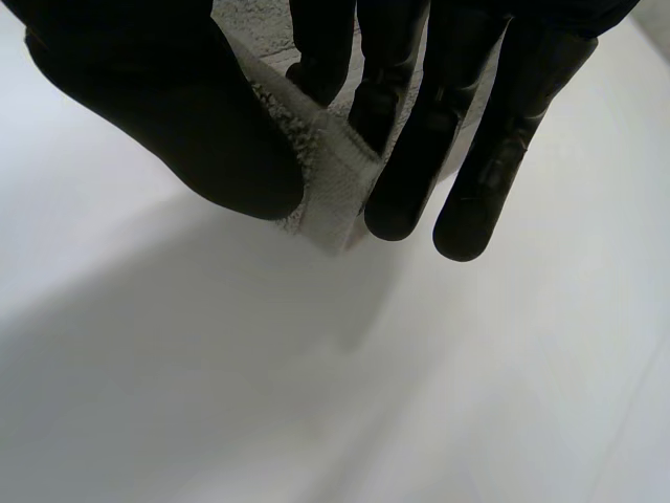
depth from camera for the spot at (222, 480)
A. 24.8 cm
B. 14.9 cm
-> B
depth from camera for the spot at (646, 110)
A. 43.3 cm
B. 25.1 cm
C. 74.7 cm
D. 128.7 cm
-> A
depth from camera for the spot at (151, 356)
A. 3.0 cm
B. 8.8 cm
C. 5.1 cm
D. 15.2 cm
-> D
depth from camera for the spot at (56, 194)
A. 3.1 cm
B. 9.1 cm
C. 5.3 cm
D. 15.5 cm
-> D
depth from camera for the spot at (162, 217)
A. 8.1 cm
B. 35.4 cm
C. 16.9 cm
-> C
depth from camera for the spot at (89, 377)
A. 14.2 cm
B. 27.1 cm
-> A
